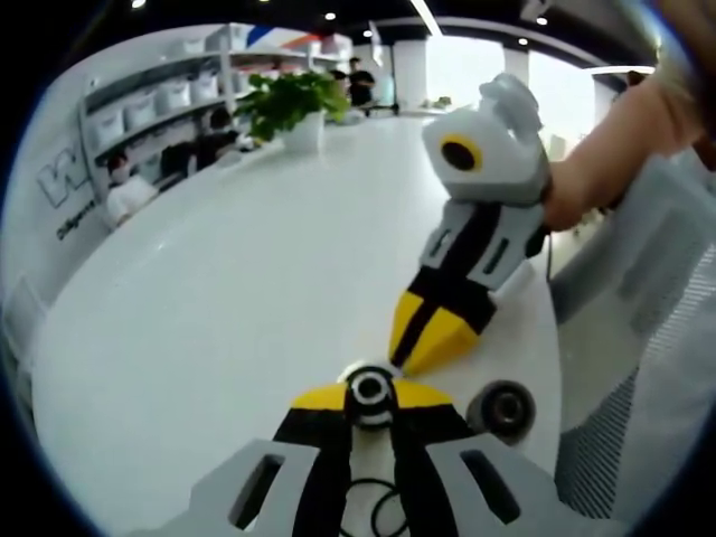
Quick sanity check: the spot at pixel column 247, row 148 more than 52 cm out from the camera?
Yes.

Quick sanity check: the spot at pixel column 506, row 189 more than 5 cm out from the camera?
Yes.

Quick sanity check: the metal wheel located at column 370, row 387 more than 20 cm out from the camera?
No.

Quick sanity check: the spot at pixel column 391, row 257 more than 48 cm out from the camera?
No.

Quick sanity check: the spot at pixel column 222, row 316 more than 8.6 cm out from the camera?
Yes.

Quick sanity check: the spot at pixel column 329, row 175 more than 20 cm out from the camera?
Yes.

